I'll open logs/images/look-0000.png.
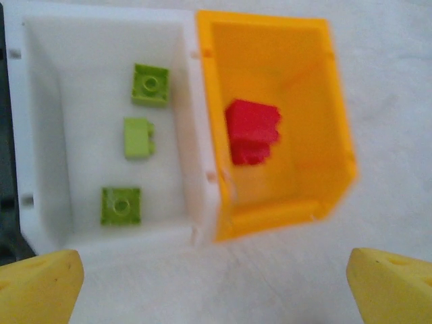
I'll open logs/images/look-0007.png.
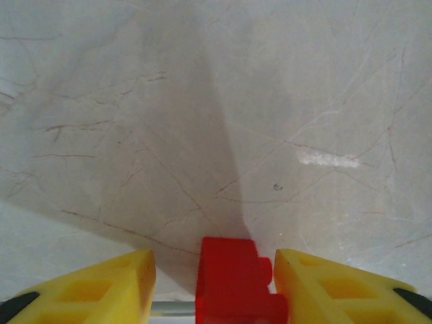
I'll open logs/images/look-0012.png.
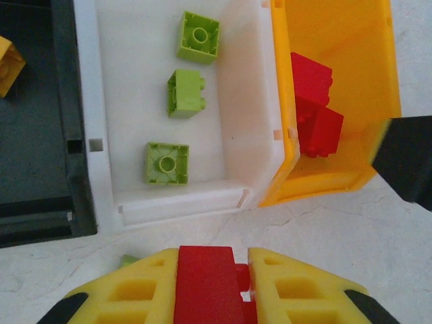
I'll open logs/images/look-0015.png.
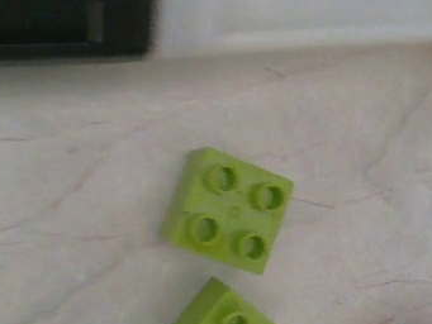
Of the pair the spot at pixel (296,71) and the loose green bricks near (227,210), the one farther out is the spot at pixel (296,71).
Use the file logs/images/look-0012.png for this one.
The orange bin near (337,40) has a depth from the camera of 26 cm.
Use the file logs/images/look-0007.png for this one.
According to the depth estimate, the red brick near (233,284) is 7 cm from the camera.
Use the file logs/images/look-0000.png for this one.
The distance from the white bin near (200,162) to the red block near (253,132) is 5 cm.
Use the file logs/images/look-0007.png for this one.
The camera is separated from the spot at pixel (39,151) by 8 cm.
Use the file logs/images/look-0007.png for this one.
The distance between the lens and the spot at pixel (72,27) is 7 cm.
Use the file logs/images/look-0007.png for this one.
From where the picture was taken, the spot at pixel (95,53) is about 7 cm away.
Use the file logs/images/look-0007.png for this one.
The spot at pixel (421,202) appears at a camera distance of 10 cm.
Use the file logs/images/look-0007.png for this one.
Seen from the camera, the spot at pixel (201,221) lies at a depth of 9 cm.
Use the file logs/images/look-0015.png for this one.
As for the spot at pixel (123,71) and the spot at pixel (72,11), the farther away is the spot at pixel (123,71).
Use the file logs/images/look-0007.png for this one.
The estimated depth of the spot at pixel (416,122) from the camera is 8 cm.
